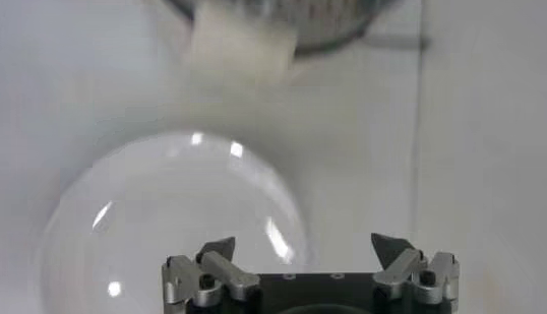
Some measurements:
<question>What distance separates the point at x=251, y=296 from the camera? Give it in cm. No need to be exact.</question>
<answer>Roughly 15 cm.</answer>
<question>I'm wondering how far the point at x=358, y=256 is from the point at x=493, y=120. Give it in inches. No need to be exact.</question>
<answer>Looks like 10 in.</answer>
